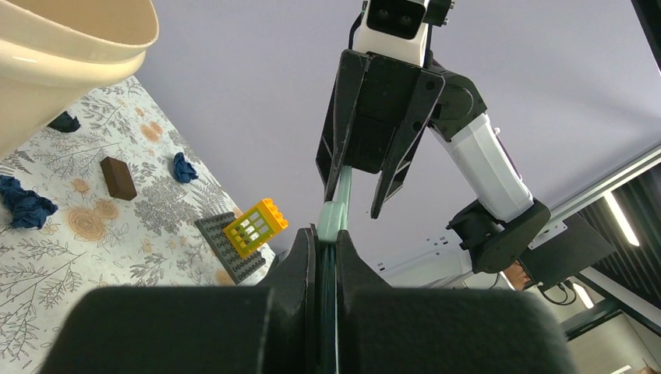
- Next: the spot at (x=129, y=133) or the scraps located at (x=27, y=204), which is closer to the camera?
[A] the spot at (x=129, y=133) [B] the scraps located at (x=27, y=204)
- B
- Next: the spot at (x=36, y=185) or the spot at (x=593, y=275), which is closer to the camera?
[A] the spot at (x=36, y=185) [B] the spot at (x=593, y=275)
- A
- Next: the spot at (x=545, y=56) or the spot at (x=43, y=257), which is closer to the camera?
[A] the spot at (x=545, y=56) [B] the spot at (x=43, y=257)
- B
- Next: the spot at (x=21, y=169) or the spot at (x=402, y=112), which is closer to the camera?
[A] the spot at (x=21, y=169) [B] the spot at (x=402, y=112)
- B
